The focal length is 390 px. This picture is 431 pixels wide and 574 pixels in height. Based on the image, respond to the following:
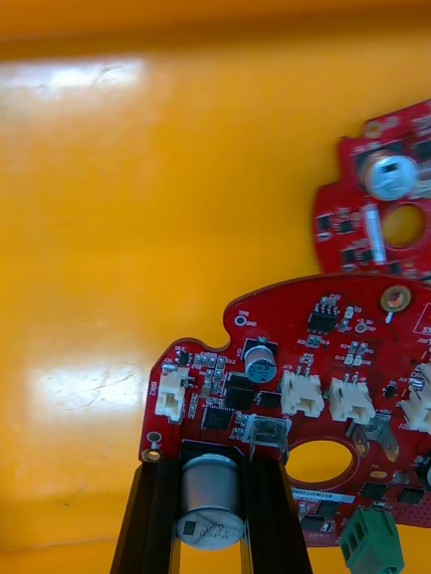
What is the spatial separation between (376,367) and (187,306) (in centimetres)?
9.9

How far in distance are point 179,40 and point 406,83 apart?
8.6cm

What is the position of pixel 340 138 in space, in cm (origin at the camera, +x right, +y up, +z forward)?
(4.9, 5.8, 15.2)

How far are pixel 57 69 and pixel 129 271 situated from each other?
0.263ft

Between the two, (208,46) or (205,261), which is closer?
(208,46)

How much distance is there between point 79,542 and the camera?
24.2 centimetres

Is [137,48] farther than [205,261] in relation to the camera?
No

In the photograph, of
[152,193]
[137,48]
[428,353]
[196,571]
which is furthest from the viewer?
[196,571]

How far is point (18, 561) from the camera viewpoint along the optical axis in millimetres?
237

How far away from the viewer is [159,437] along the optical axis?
0.101 metres

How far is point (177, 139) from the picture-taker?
150 mm

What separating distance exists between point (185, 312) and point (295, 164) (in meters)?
0.080

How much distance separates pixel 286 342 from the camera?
9.5 centimetres

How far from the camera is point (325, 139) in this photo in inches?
6.04

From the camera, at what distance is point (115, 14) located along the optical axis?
0.399ft

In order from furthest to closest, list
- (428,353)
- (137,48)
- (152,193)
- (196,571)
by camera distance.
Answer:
(196,571) > (152,193) > (137,48) > (428,353)

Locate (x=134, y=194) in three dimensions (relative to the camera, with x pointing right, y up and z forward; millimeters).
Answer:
(-32, 37, 157)

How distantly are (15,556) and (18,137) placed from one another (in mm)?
248

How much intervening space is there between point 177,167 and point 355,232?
3.10 inches

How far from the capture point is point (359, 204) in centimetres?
16.0

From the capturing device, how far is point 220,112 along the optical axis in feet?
0.481

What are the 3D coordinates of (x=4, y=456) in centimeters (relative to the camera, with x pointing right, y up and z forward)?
(-11.5, -9.2, 21.0)

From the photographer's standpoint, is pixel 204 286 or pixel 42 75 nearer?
pixel 42 75
